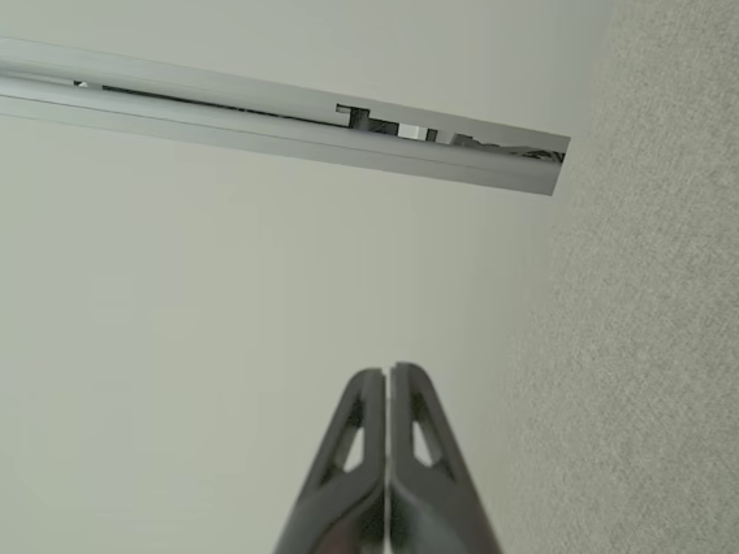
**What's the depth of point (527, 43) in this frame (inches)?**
around 25.7 in

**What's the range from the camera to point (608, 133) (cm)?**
around 32.9 cm

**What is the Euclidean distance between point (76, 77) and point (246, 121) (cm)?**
around 16.7 cm

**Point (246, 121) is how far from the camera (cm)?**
around 67.5 cm

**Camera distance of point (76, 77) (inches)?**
around 25.4 in

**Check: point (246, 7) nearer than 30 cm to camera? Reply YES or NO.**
NO

